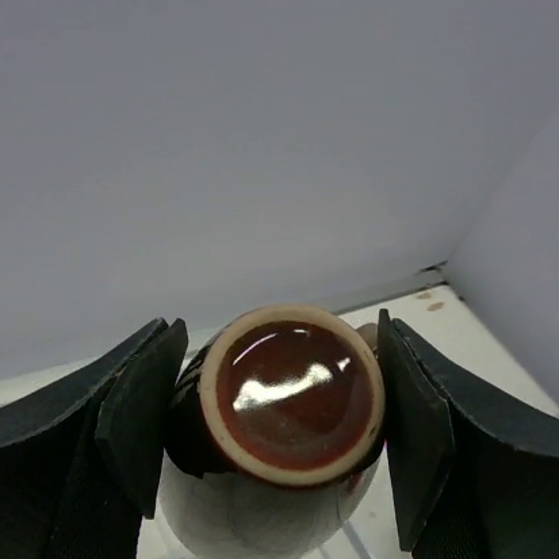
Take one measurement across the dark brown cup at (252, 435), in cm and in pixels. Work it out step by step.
Actual span ≈ 4.9 cm
Edges: (167, 426), (379, 450)
Span in pixels = √((379 - 167)² + (450 - 426)²) = 213 px
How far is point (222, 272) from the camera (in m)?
0.473
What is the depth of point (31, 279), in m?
0.359
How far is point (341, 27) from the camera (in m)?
0.348
